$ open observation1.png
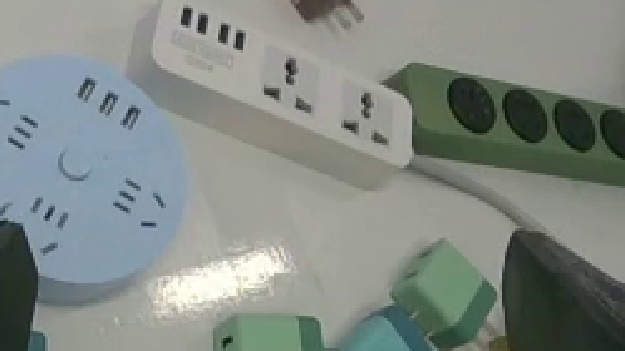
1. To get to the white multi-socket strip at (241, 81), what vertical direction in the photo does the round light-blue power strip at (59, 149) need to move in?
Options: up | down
up
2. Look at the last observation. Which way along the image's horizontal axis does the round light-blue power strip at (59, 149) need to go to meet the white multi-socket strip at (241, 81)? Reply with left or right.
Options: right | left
right
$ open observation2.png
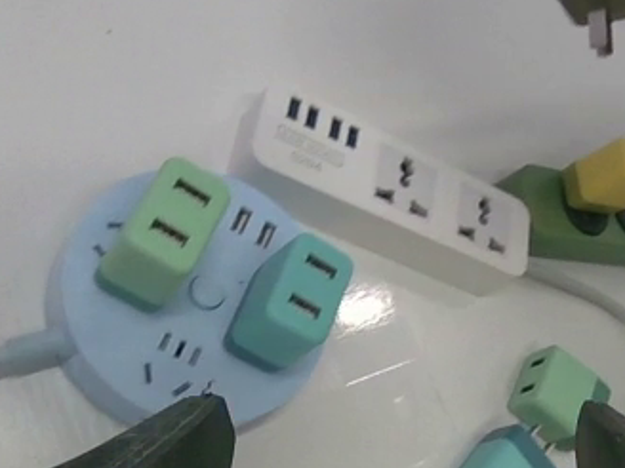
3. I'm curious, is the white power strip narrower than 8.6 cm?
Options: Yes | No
Yes
